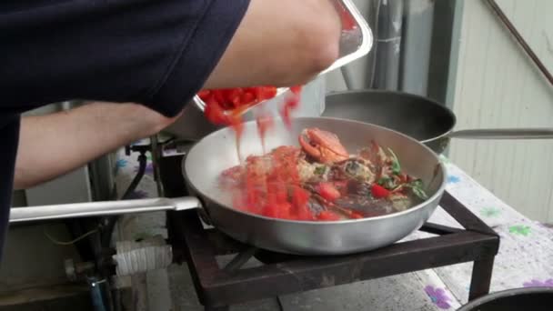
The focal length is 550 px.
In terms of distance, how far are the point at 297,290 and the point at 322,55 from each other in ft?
1.05

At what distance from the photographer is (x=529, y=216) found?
230cm

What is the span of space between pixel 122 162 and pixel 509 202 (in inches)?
63.5

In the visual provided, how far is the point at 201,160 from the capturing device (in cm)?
91

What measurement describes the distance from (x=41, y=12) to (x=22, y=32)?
0.05 feet

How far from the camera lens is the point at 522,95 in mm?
2027

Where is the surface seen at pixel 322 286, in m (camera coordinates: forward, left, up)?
(0.67, -0.06, -0.16)

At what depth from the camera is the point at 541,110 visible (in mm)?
2070

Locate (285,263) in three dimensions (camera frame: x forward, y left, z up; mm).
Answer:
(671, -10, -130)

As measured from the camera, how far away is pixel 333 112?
1.24m

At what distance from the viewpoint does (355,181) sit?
2.78 feet

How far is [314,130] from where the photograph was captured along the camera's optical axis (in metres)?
0.96

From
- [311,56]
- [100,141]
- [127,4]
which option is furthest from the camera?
[100,141]

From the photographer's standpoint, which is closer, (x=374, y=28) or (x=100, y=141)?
(x=100, y=141)

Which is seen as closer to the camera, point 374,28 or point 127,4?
point 127,4

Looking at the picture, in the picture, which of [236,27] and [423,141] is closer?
[236,27]

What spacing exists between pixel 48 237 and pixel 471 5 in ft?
4.90

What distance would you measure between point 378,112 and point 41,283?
3.48 ft

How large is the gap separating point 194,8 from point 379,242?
416 mm

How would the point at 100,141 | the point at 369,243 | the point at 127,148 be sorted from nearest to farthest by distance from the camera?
1. the point at 369,243
2. the point at 100,141
3. the point at 127,148

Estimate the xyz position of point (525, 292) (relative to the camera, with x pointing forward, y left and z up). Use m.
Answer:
(0.65, -0.29, -0.16)

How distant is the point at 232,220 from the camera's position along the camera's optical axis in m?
0.67

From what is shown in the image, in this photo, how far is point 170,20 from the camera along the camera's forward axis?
0.34 meters
